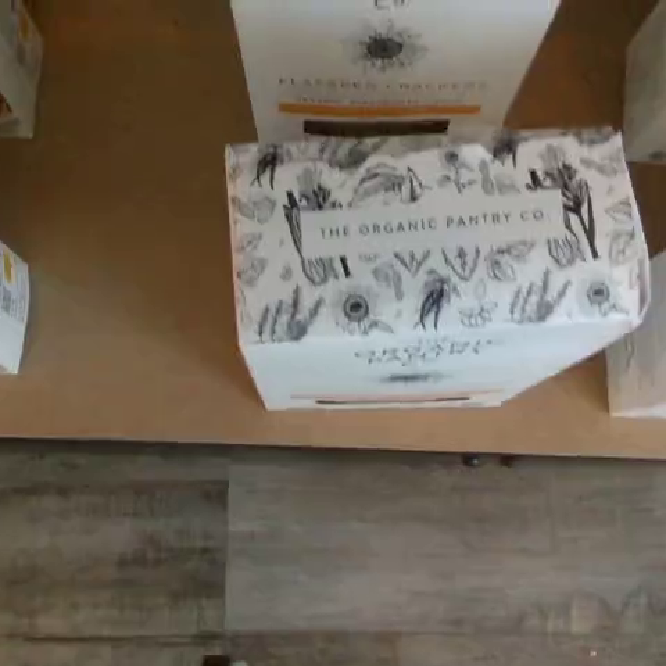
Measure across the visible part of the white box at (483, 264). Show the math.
True size ≈ 12.3 cm
Edges: (233, 282), (647, 253)
Size in pixels = √((647 − 233)² + (282 − 253)²) = 415 px
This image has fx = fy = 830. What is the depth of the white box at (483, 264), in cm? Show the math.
Distance = focal length × true size ÷ size in pixels = 830 × 12.3 ÷ 415 = 24.6 cm
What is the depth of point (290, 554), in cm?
48.1
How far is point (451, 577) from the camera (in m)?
0.477
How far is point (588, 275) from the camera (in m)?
0.245
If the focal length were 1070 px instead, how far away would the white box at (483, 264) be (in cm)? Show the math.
Distance = focal length × true size ÷ size in pixels = 1070 × 12.3 ÷ 415 = 31.7 cm
